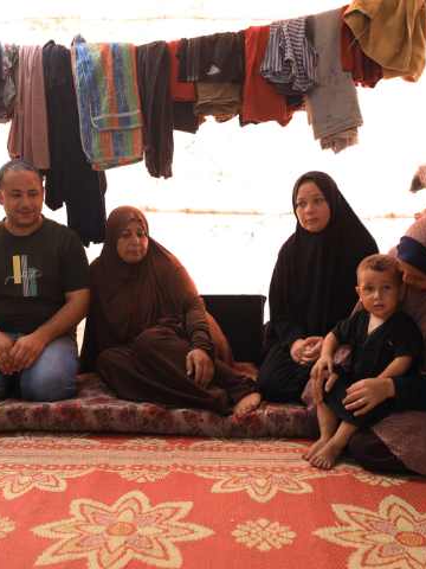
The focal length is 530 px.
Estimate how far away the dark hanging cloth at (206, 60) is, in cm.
282.2
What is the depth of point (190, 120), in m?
3.029
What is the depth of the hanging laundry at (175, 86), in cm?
289.8
